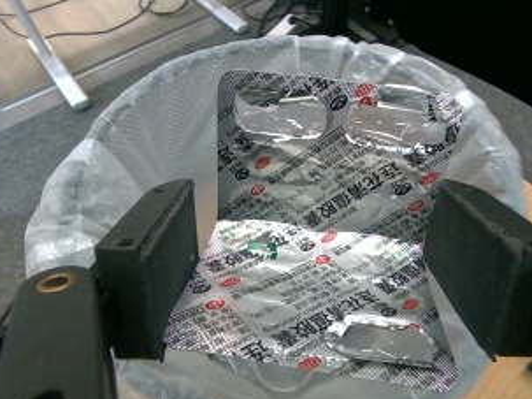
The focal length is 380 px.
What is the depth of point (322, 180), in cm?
11.8
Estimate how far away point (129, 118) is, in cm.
22.2
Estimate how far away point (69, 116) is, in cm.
140.9
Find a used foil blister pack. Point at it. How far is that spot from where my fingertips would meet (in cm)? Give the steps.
Where the fingertips would meet: pixel (321, 217), depth ≈ 11.2 cm
Used foil blister pack: pixel (308, 297), depth ≈ 9.9 cm
Ahead = object depth - fingertip depth = 9.9 - 11.2 = -1.3 cm
Right of the fingertips ≈ -0.5 cm
Down from the fingertips ≈ 2.1 cm
Straight-line distance = √(ahead² + right² + down²) = √((-1.3)² + (-0.5)² + 2.1²) = 2.5 cm
